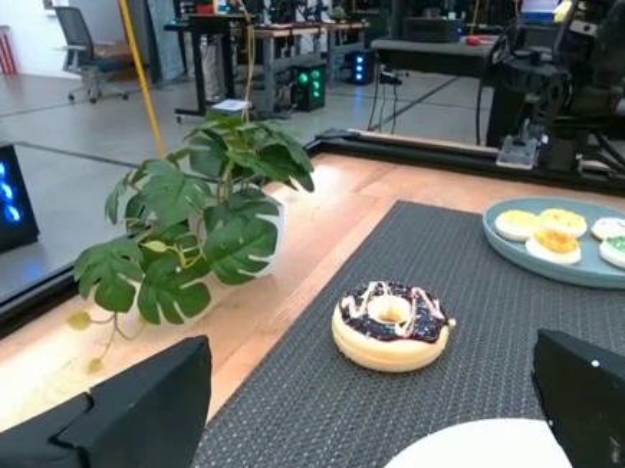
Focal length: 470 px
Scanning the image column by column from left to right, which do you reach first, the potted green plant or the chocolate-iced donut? the potted green plant
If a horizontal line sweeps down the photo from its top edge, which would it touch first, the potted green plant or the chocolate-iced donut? the potted green plant
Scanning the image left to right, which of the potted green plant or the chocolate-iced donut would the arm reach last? the chocolate-iced donut
